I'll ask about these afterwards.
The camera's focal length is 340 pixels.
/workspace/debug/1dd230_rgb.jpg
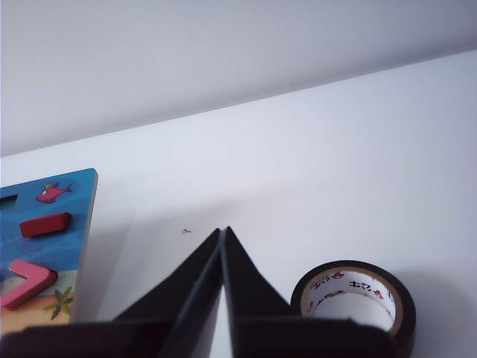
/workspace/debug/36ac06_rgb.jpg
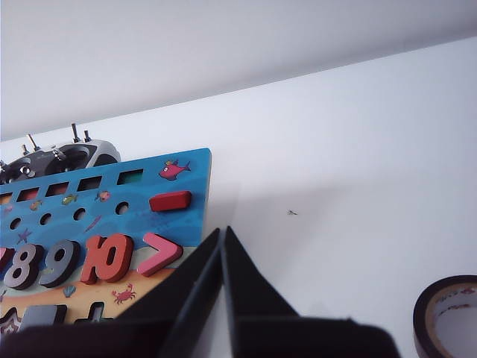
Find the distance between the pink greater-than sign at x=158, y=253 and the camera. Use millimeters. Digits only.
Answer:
259
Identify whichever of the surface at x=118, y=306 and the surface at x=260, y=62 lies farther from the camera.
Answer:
surface at x=260, y=62
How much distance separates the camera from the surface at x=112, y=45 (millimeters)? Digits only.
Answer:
579
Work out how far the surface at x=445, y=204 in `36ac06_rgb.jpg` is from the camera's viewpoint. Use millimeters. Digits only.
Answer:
271
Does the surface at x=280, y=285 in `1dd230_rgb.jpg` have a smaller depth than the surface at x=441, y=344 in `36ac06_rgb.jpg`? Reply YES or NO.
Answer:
NO.
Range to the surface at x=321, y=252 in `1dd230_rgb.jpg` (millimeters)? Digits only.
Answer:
254
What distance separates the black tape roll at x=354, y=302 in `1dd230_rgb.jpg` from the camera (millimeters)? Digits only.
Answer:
213
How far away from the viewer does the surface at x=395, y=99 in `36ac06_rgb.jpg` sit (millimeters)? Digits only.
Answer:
411
